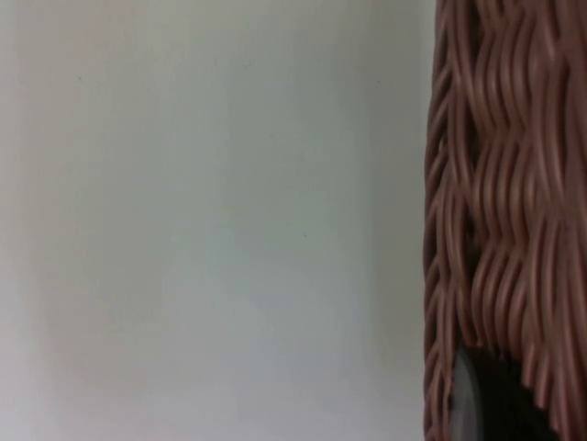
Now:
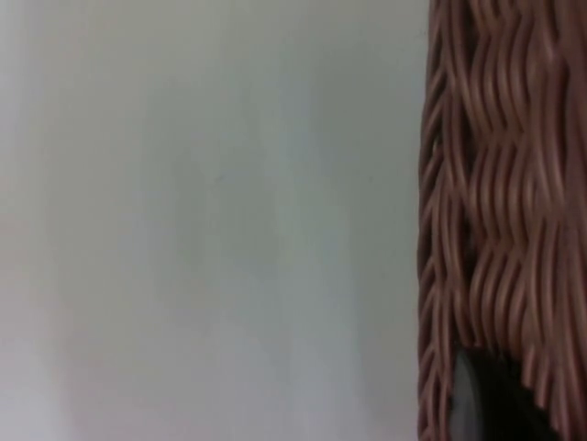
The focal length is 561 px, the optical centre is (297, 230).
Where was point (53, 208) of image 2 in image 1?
[110, 79]
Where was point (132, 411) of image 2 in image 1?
[164, 245]
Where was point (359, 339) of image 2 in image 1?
[350, 221]
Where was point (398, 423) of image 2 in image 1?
[381, 295]
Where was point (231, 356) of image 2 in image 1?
[243, 217]
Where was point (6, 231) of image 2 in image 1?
[75, 93]
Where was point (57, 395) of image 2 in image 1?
[108, 223]
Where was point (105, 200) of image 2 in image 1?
[150, 79]
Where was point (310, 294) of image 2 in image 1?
[311, 177]
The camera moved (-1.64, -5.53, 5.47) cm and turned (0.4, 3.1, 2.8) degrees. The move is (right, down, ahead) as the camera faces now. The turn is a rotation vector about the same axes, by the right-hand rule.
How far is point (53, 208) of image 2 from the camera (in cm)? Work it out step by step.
Match in image 1: (110, 79)
Lens distortion: small
With the camera's turn undone = (110, 79) rotated by (-0.4, -3.1, -2.8) degrees = (69, 90)
Parallax in y = 90 − 208 = -118 px
Pixels from centre = 90 − 230 = -140 px
Depth = (focal length × move down − pixels from centre × move ahead) ÷ parallax = (561 × (-5.53) − (-140) × 5.47) ÷ (-118) = (-3102.33 − (-765.8)) ÷ (-118) = -2336.53 ÷ (-118) = 19.8 cm
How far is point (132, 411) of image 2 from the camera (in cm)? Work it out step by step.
Match in image 1: (164, 245)
Lens distortion: small
With the camera's turn undone = (164, 245) rotated by (-0.4, -3.1, -2.8) degrees = (132, 256)
Parallax in y = 256 − 411 = -155 px
Pixels from centre = 256 − 230 = 26 px
Depth = (focal length × move down − pixels from centre × move ahead) ÷ parallax = (561 × (-5.53) − 26 × 5.47) ÷ (-155) = (-3102.33 − 142.22) ÷ (-155) = -3244.55 ÷ (-155) = 20.9 cm
